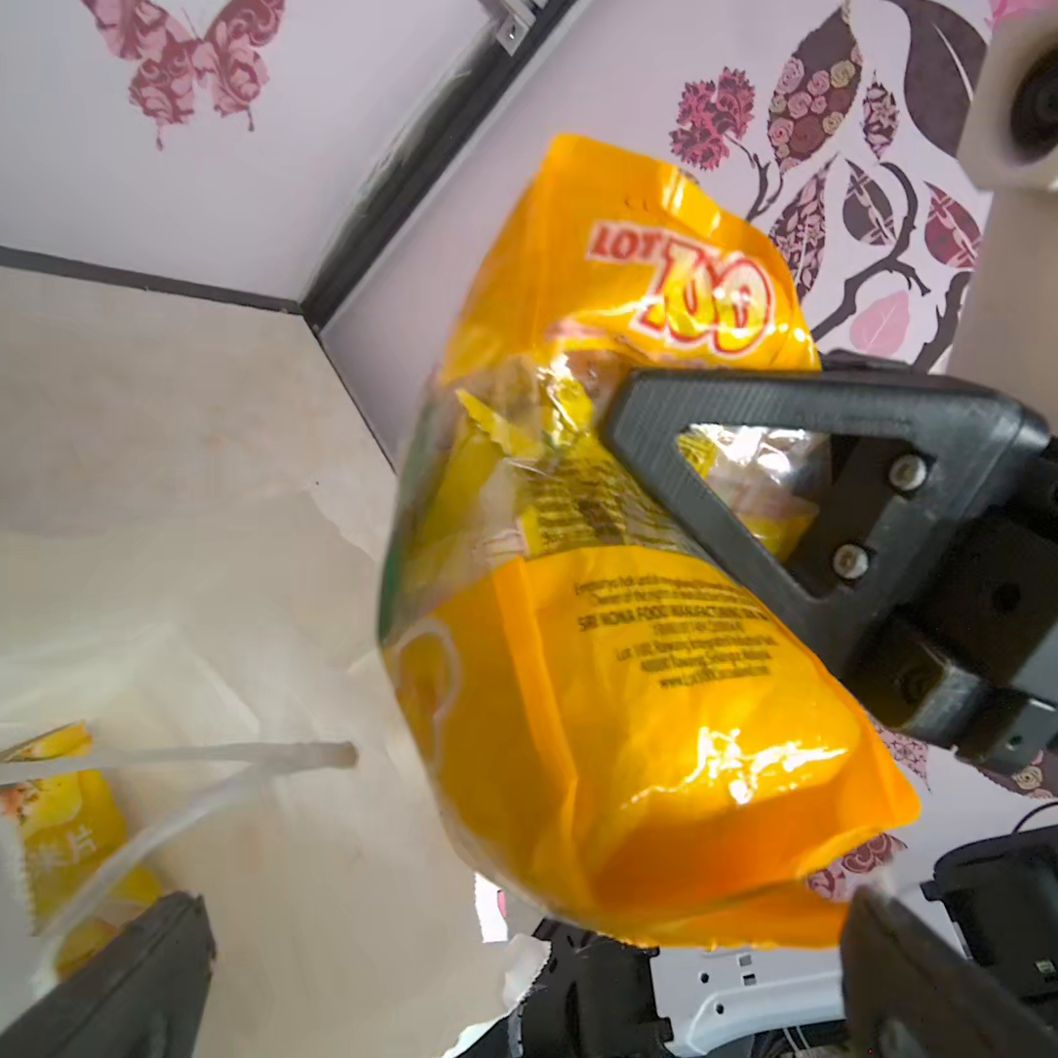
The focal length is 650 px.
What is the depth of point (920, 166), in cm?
57.7
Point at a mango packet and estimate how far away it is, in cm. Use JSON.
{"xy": [654, 762], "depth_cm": 9.6}
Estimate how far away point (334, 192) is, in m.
0.79
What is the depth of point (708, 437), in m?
0.14
